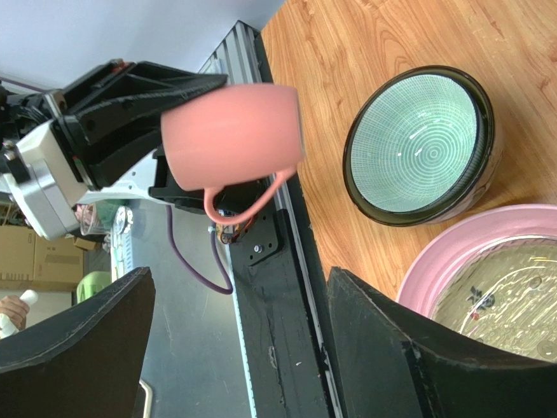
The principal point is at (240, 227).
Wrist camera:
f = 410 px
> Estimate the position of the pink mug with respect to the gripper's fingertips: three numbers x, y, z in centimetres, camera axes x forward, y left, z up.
(15.3, 0.5, 8.8)
